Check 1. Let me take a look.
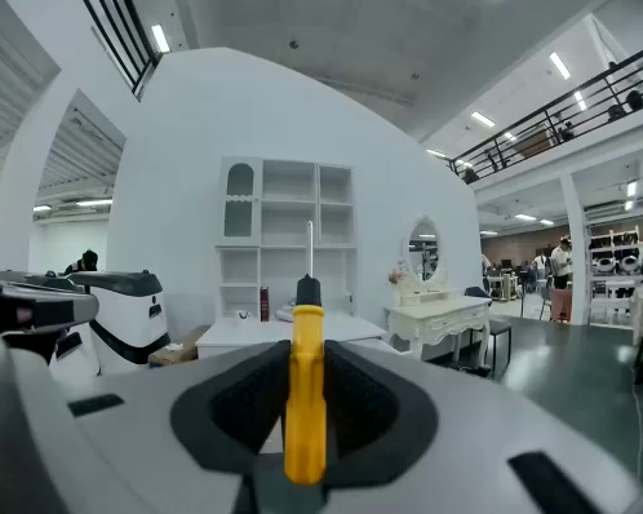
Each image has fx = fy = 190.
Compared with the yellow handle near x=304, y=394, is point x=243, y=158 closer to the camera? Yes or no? no
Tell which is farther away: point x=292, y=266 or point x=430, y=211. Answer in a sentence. Of point x=292, y=266 and point x=430, y=211, the one sitting further away is point x=430, y=211.
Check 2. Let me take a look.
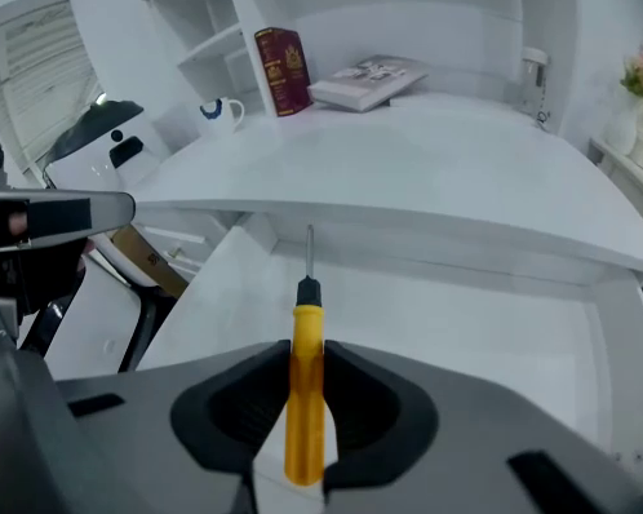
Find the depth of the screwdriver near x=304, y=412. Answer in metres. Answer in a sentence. The estimated depth of the screwdriver near x=304, y=412 from the camera is 0.09 metres.
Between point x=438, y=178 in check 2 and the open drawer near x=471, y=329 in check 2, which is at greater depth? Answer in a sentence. Of point x=438, y=178 in check 2 and the open drawer near x=471, y=329 in check 2, the one with the larger depth is the open drawer near x=471, y=329 in check 2.
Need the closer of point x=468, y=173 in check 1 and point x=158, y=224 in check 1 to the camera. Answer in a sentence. In the depth comparison of point x=468, y=173 in check 1 and point x=158, y=224 in check 1, the closer one is point x=158, y=224 in check 1.
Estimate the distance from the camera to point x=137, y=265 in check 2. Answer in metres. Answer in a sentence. Looking through the camera, point x=137, y=265 in check 2 is about 0.48 metres away.
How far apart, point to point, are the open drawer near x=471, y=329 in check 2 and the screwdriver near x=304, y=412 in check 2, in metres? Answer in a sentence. The estimated distance from the screwdriver near x=304, y=412 in check 2 to the open drawer near x=471, y=329 in check 2 is 0.19 metres.
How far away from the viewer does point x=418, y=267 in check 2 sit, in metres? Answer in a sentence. From the look of it, point x=418, y=267 in check 2 is 0.23 metres from the camera.
